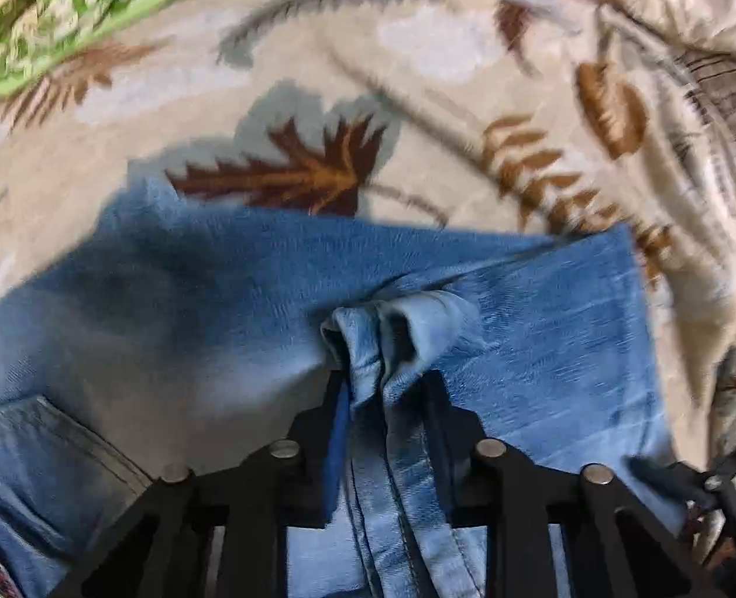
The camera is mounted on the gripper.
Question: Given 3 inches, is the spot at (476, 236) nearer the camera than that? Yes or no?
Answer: No.

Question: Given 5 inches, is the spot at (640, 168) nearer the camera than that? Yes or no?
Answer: No.

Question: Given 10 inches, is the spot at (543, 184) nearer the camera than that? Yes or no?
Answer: Yes.

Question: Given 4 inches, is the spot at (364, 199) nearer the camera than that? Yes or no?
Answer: No.

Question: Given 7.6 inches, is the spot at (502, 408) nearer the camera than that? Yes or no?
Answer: Yes.

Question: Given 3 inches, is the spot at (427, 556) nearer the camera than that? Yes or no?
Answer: No.

